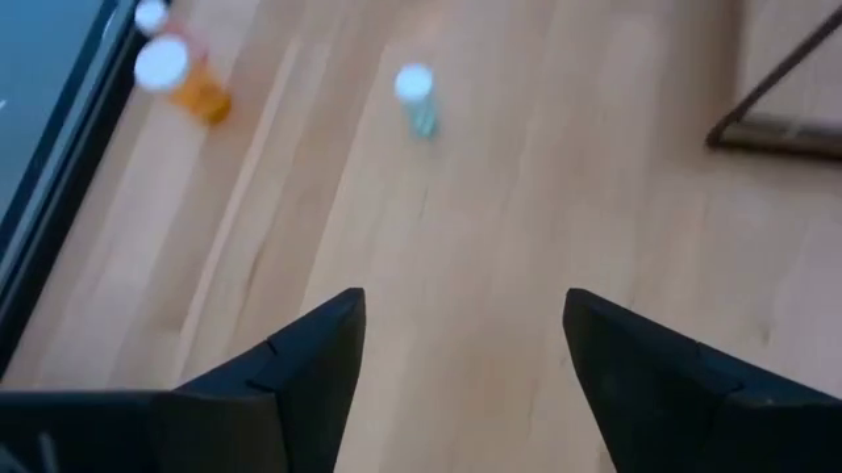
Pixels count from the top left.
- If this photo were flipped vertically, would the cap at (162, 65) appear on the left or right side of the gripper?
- Left.
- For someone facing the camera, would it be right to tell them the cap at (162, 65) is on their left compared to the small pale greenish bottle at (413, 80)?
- No.
